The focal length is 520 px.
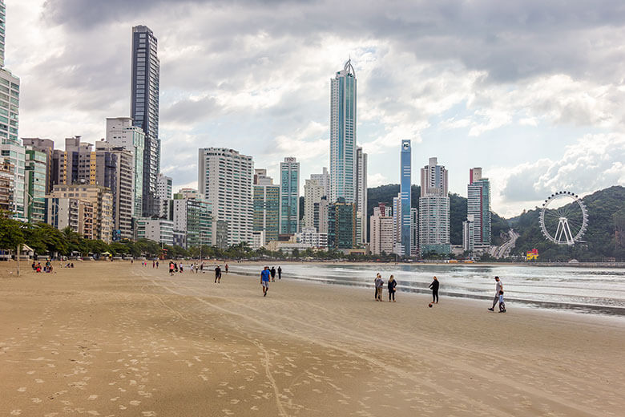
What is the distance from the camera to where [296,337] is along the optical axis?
14.5 m

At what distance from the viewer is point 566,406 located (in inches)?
330

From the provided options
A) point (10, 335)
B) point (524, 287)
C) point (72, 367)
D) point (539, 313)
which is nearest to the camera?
point (72, 367)

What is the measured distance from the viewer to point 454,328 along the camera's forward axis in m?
18.6

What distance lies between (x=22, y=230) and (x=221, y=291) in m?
55.4

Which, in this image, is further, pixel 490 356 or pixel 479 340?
pixel 479 340

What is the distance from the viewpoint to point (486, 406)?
8.23 m

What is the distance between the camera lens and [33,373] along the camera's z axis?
8609mm

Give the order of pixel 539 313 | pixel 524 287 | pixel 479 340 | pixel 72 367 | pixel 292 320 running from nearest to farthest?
pixel 72 367
pixel 479 340
pixel 292 320
pixel 539 313
pixel 524 287

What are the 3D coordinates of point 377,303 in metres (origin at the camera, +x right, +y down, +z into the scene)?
(3.51, 5.11, 27.94)

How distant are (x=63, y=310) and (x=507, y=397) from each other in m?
15.2

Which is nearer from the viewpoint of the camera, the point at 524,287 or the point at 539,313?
the point at 539,313

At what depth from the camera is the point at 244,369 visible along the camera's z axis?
9.85 metres

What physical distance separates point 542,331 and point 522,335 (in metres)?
1.65

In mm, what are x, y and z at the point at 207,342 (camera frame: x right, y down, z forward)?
(-2573, 3302, 12773)

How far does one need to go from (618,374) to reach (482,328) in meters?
7.65

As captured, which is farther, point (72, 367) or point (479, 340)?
point (479, 340)

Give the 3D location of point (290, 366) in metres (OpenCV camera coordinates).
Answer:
(-0.44, 3.15, 10.32)

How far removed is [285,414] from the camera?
7.29 metres

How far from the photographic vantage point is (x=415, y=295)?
119 feet

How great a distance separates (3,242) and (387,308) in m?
53.5

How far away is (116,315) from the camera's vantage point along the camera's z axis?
17.5m

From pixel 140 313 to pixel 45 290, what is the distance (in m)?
12.6
